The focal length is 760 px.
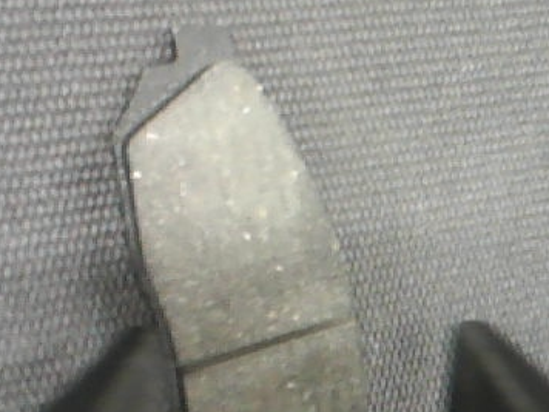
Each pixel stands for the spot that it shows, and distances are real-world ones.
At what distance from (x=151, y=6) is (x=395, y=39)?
4.9cm

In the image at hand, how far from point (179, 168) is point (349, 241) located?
4.3 centimetres

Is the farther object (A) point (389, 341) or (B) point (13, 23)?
(A) point (389, 341)

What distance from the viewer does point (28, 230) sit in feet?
0.46

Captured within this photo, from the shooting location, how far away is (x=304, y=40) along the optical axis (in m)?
0.15

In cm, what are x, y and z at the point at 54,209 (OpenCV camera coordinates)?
(-3.9, 0.1, 13.9)

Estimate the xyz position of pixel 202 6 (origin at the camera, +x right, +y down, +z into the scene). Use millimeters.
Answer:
(-13, -37, 143)

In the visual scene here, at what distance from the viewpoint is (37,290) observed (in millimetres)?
140

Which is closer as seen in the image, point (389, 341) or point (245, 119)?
point (245, 119)

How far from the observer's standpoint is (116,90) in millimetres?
140

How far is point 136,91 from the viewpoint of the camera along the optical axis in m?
0.13

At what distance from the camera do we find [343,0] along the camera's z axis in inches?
5.94

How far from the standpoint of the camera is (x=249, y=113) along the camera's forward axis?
13.2 centimetres

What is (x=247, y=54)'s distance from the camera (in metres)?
0.15

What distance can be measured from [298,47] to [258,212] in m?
0.04

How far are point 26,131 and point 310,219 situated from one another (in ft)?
0.17

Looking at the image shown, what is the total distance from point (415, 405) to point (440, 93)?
0.07 meters

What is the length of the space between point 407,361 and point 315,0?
7.8 cm

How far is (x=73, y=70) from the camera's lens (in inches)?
5.43

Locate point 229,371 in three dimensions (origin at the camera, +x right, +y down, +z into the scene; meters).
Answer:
(-0.008, 0.028, 0.131)
